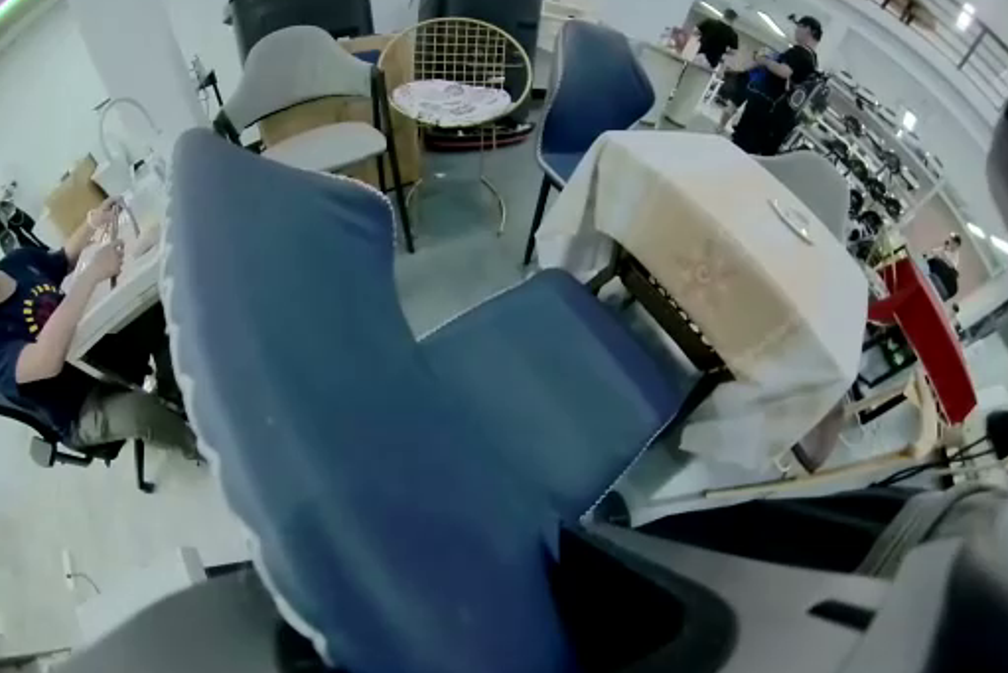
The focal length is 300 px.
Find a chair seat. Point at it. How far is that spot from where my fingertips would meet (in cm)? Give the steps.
Where the fingertips would meet: pixel (526, 516), depth: about 11.0 cm
Chair seat: pixel (555, 375), depth: about 44.7 cm
Ahead = object depth - fingertip depth = 44.7 - 11.0 = 33.7 cm
Right of the fingertips: about 6.7 cm
Down from the fingertips: about -6.0 cm
Straight-line distance = sqrt(ahead^2 + right^2 + down^2) = sqrt(33.7^2 + 6.7^2 + (-6.0)^2) = 34.9 cm
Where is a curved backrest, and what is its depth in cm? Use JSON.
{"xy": [576, 113], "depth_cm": 63.1}
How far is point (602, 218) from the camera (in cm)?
56.4
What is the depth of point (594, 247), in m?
0.673
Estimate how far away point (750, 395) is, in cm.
44.4
